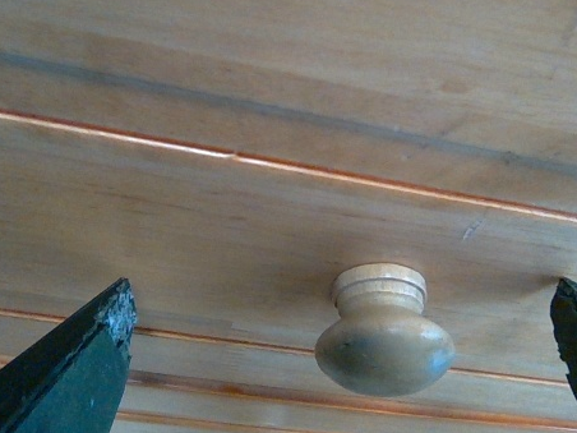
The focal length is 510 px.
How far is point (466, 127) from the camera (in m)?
0.07
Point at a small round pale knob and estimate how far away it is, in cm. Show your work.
Location: (384, 349)
Endpoints: (372, 395), (408, 269)
Apparent size = sqrt((408 - 372)^2 + (395 - 269)^2) = 131 px
True size ≈ 2.4 cm
Distance from the camera = focal length * true size / apparent size = 510 * 2.4 / 131 = 9.3 cm
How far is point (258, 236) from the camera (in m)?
0.09
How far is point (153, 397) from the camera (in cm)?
16.7
